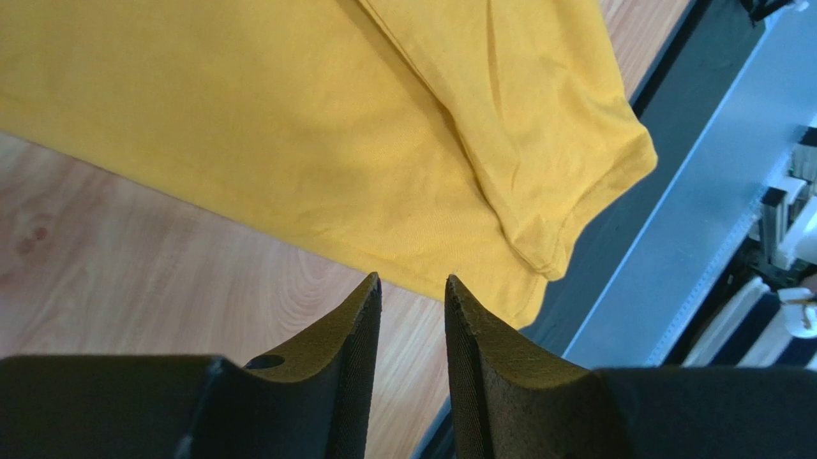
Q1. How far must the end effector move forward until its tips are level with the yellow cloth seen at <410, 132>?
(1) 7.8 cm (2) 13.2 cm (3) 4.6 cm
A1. 1

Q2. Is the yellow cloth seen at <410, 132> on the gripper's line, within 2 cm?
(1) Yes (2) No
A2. 1

